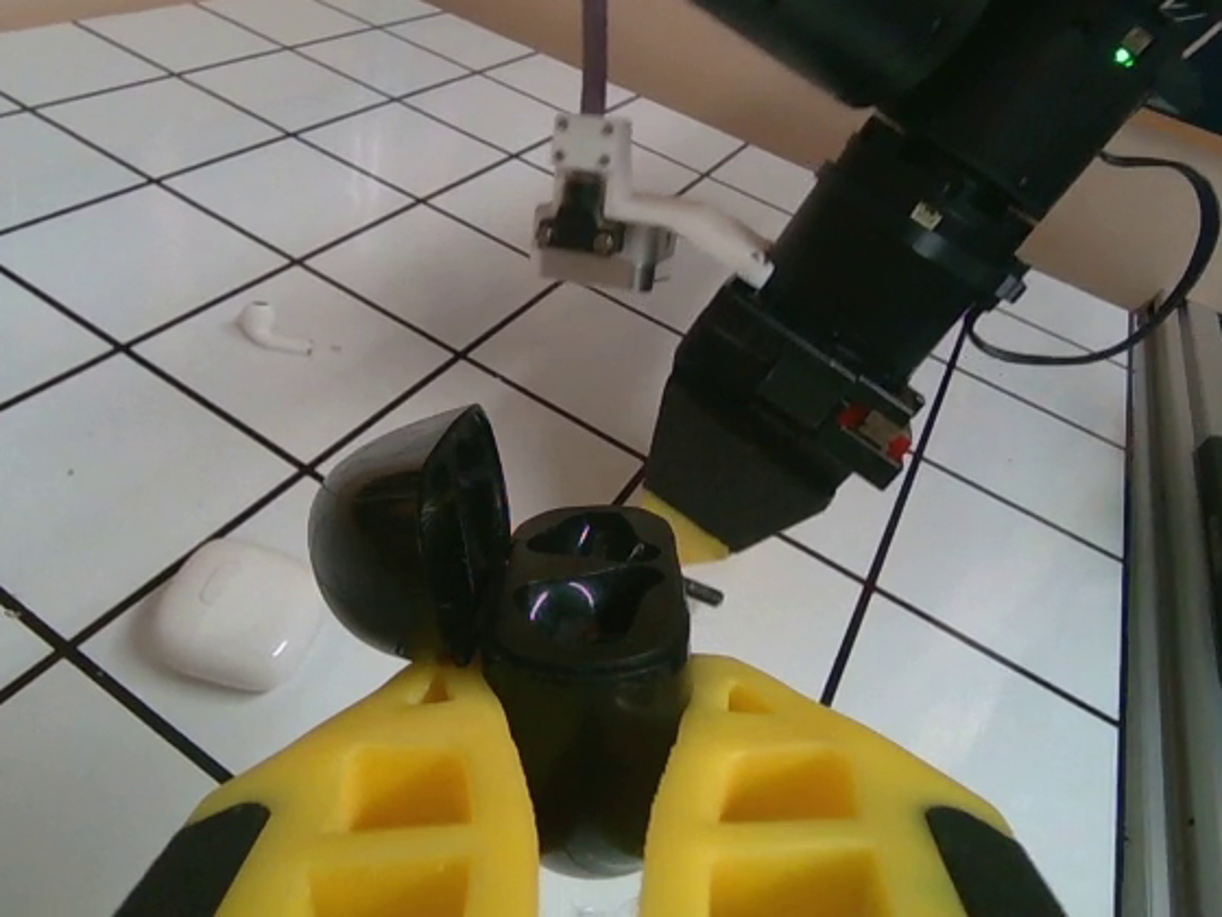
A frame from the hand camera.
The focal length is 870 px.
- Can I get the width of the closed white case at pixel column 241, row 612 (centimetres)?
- About 4.6 cm across.
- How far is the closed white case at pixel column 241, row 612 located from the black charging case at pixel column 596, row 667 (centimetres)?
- The distance is about 20.7 cm.
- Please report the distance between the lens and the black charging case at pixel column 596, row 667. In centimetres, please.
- I'd say 7.7 cm.
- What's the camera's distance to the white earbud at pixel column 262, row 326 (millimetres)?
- The camera is 370 mm from the white earbud at pixel column 262, row 326.
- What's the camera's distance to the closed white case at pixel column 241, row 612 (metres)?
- Close to 0.255 m.
